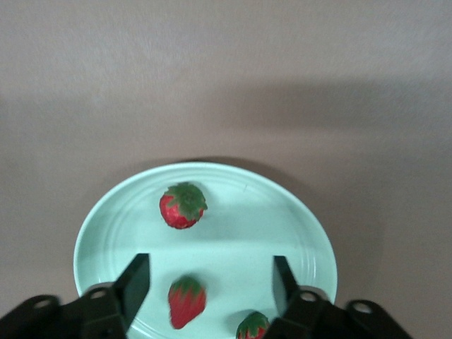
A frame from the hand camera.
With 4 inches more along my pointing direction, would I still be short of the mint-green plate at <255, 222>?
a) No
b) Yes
a) No
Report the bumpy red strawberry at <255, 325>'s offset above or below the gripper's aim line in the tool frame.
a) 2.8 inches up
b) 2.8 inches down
b) 2.8 inches down
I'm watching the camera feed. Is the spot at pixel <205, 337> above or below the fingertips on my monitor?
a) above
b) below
b) below
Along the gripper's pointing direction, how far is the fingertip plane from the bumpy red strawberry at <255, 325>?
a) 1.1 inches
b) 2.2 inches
b) 2.2 inches
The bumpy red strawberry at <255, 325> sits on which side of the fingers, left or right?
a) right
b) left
a) right
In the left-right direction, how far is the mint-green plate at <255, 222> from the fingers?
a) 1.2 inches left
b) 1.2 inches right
b) 1.2 inches right
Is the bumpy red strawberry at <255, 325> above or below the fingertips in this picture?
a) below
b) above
a) below
